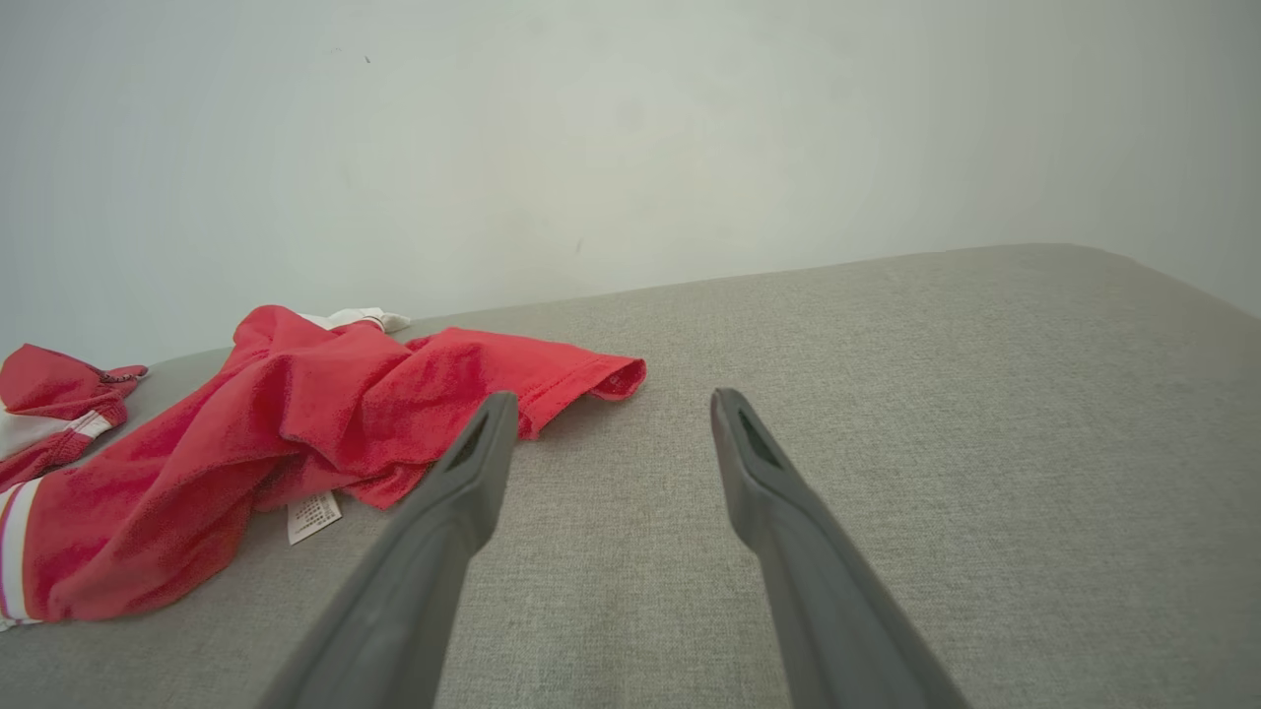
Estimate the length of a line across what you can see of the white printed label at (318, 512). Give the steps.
True span ≈ 2.7 cm
Edges: (288, 525), (337, 505)
Span in the image = √((337 - 288)² + (525 - 505)²) = 53 px
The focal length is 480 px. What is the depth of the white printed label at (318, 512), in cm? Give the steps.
Depth = focal length · true span / span in the image = 480 · 2.7 / 53 = 24.5 cm
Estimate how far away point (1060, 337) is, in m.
0.273
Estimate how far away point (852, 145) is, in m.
0.528
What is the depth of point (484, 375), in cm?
24.6
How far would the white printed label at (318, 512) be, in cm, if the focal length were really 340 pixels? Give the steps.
Depth = focal length · true span / span in the image = 340 · 2.7 / 53 = 17.3 cm
